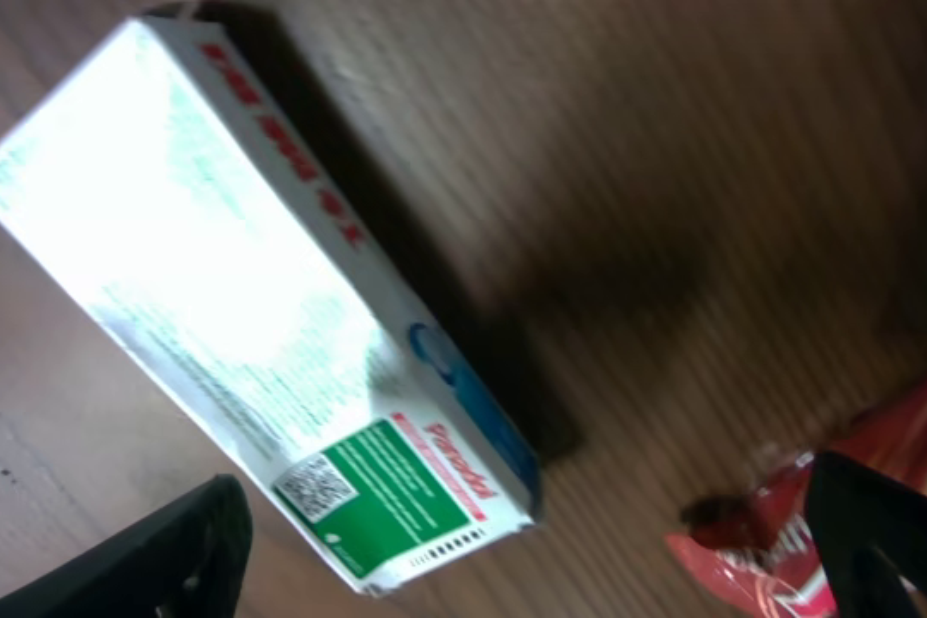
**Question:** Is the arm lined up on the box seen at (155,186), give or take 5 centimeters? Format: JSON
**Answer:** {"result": false}

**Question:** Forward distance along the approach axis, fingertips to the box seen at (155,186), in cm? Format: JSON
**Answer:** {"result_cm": 3.2}

